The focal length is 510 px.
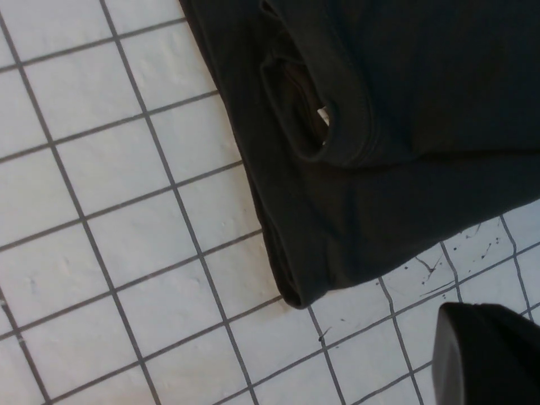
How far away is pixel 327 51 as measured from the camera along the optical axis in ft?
0.771

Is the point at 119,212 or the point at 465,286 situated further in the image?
the point at 465,286

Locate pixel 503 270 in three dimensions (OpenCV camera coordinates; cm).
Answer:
(15.4, 4.5, 33.1)

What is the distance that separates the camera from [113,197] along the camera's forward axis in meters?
0.263

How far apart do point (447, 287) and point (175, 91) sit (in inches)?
7.99

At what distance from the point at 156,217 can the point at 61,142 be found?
0.059 metres

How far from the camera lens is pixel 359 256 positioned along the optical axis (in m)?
0.270

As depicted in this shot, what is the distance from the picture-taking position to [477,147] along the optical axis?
0.271m

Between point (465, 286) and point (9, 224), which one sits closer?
point (9, 224)

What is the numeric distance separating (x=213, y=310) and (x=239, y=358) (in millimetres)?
31

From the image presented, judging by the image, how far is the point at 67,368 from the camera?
0.850 feet

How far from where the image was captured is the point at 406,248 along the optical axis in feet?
0.915

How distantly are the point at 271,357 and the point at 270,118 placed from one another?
0.439ft

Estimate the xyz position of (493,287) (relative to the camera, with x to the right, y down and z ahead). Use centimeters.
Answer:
(14.6, 5.6, 32.9)

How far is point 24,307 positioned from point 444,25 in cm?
25.7

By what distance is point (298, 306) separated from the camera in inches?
10.71

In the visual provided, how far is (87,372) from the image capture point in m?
0.262

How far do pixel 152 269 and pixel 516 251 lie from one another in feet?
0.769

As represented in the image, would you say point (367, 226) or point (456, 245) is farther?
point (456, 245)

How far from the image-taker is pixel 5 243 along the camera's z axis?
0.820 ft

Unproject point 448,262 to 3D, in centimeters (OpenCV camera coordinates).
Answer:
(11.3, 3.8, 31.9)
